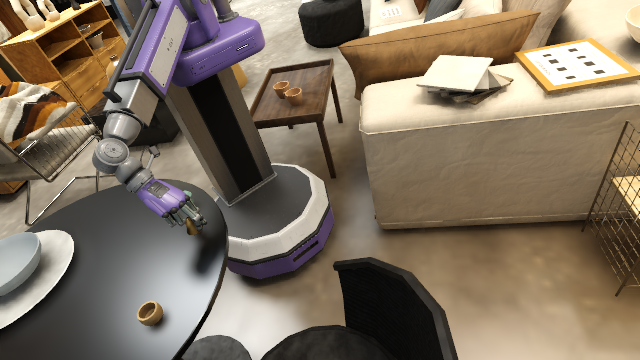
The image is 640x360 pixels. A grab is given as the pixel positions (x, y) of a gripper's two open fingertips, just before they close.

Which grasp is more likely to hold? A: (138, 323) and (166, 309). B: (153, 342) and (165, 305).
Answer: A

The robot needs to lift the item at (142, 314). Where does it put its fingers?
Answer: [[138, 329], [165, 302]]

